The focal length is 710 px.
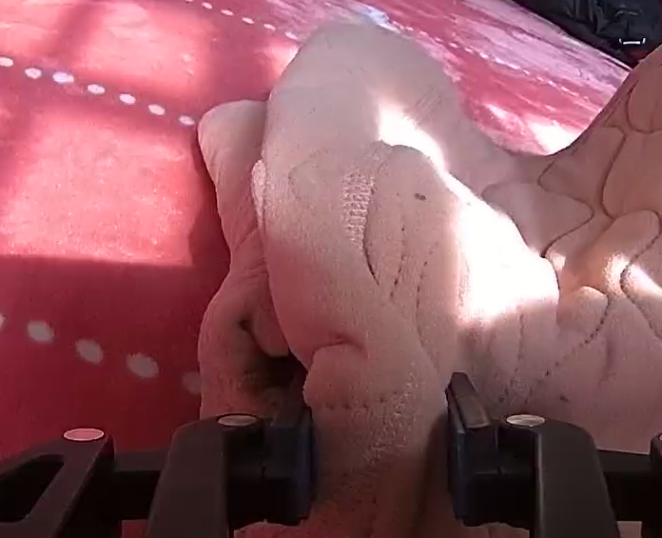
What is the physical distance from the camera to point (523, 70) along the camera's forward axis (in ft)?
2.241

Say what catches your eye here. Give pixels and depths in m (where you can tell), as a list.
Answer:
- pink bed blanket (93,72): 0.340 m
- pale pink quilted garment (521,225)

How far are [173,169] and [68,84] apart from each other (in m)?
0.080

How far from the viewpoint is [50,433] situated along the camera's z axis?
175mm

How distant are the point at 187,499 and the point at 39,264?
16.6 centimetres

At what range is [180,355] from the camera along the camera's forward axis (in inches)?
8.56

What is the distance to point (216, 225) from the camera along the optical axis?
0.919 feet

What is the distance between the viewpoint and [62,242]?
0.777 ft

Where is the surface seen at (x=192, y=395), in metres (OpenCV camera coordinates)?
(-0.041, 0.038, 0.207)

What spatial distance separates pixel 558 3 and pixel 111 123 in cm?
112.3

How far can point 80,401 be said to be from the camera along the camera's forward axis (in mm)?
188

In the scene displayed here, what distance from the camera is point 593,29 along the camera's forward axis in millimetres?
1169

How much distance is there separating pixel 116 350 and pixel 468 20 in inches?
28.39

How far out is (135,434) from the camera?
18.6 cm

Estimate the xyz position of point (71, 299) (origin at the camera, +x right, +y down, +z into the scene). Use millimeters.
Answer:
(-83, 11, 217)
